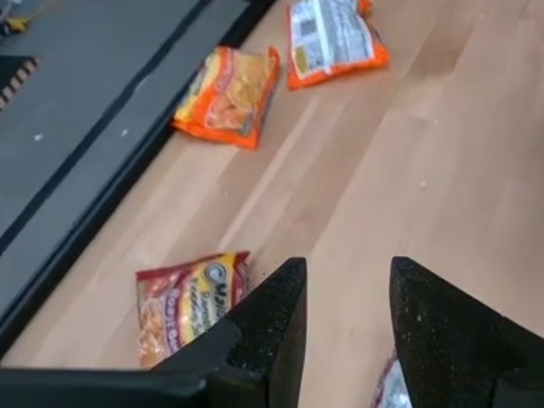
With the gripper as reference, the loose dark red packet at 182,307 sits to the left.
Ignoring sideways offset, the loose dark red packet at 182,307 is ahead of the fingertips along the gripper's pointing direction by 23.8 centimetres.
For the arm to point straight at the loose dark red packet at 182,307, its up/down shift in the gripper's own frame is 16.8 centimetres down.
